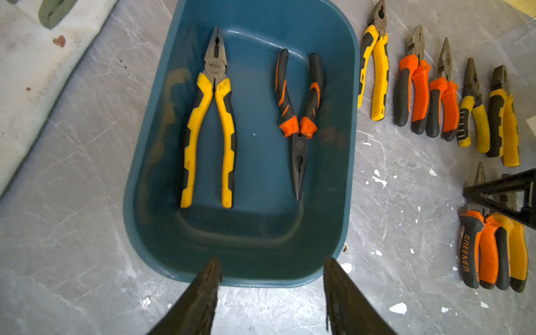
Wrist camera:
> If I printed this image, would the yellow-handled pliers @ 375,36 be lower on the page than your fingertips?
No.
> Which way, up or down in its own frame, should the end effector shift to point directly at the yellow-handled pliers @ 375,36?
Up.
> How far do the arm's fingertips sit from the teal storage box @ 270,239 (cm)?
10.4 cm.
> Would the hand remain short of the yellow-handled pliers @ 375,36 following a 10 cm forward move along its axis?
Yes.
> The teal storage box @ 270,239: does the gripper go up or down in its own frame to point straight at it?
Down.
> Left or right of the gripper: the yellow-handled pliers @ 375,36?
Right.
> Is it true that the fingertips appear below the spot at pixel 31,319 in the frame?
No.
